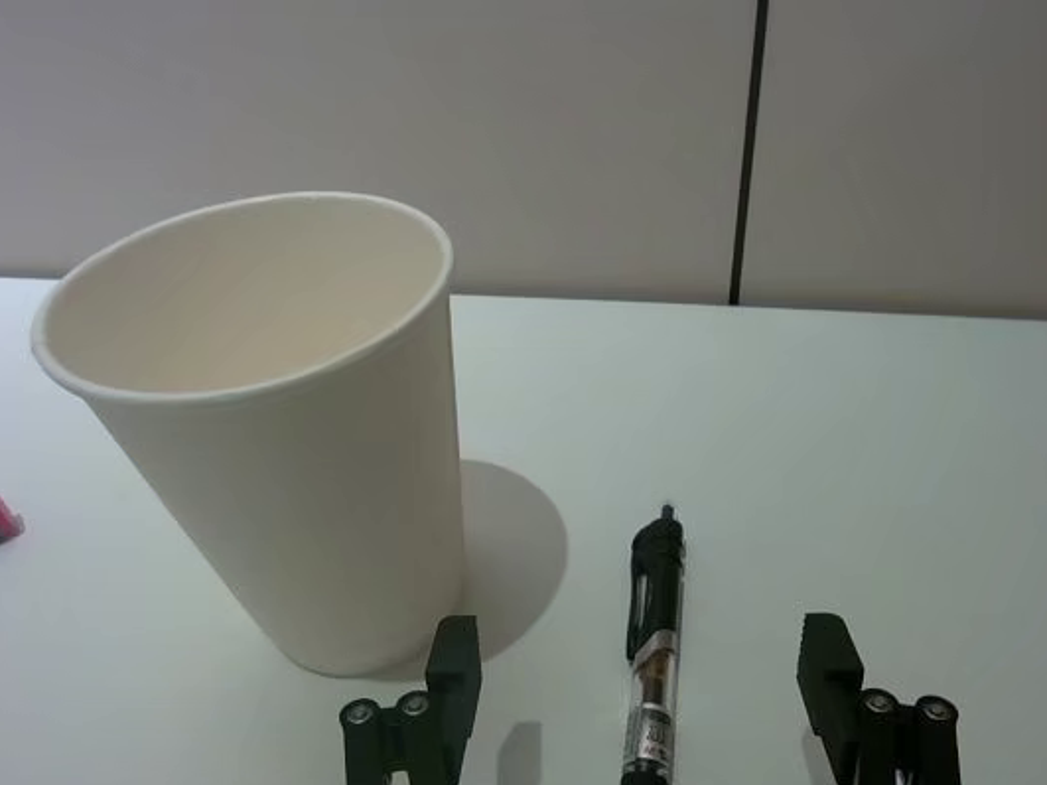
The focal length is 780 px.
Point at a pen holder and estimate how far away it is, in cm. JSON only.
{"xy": [271, 432], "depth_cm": 14.8}
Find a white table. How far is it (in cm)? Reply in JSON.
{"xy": [1024, 452], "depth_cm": 28.5}
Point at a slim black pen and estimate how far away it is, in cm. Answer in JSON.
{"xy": [657, 594], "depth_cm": 23.0}
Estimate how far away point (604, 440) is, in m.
0.298
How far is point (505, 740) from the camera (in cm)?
21.1
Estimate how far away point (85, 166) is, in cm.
36.5
